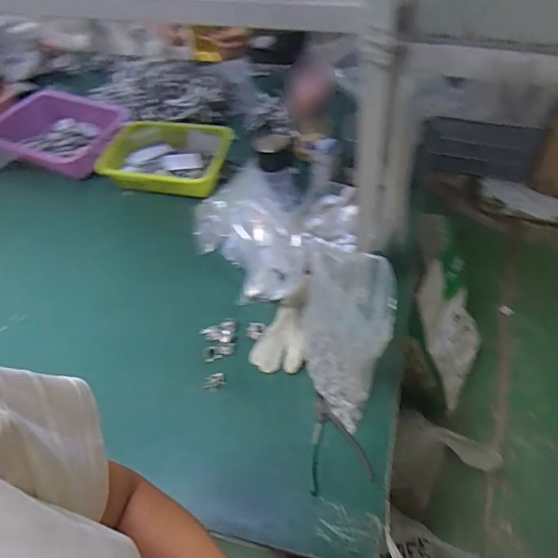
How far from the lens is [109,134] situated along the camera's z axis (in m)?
1.121

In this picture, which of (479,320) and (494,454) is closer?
(494,454)

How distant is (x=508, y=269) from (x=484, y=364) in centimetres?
39.5

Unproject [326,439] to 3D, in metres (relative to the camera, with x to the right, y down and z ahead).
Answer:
(0.069, 0.230, 0.638)

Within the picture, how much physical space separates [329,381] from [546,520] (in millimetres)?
989

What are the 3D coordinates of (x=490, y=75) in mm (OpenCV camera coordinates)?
(822, -791, 1708)

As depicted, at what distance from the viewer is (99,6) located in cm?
57.2

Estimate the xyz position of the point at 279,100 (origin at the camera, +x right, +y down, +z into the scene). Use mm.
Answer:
(3, -441, 1115)

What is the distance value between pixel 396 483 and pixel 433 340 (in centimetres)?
37.6

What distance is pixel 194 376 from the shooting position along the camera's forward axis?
732 mm

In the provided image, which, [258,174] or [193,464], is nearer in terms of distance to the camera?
[193,464]

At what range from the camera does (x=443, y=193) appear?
1.616 m

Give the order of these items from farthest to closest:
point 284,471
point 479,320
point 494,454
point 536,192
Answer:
1. point 536,192
2. point 479,320
3. point 494,454
4. point 284,471

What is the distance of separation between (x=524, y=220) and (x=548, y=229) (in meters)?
0.095

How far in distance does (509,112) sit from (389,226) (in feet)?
5.129

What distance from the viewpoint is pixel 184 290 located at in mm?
883

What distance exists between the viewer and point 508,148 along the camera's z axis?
180.1cm

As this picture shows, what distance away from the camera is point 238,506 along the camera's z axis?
599 mm

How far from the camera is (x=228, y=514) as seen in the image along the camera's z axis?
59.2cm

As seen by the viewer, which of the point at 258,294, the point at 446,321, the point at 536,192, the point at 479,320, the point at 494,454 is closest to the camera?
the point at 258,294

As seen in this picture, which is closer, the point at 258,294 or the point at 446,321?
the point at 258,294

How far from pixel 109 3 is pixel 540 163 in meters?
1.797

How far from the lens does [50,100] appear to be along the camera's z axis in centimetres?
116.4
